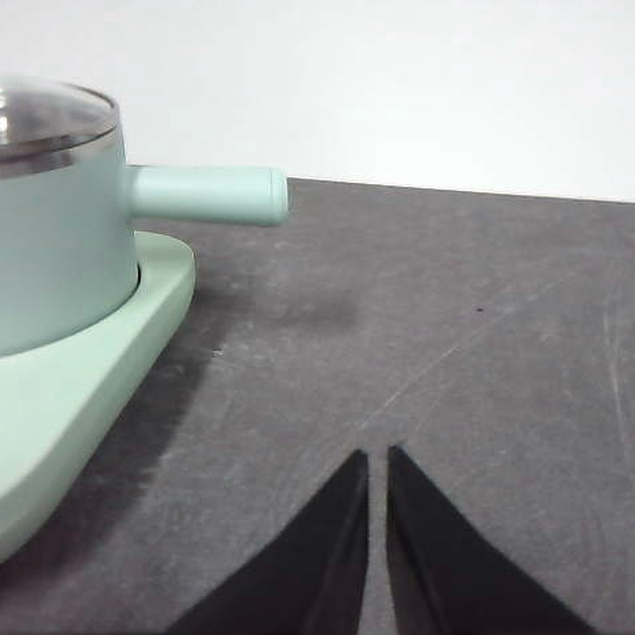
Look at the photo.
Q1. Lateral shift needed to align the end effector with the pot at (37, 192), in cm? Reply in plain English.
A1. To be in line with the pot, the fingertips should slide 14.4 centimeters left.

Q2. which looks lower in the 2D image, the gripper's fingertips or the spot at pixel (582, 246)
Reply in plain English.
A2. In the 2D image, the gripper's fingertips appear lower than the spot at pixel (582, 246).

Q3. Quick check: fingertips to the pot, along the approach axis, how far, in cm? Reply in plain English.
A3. Depth-wise, along the approach, the pot lies in front of the fingers by 15.9 centimeters.

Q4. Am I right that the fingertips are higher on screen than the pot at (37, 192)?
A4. No.

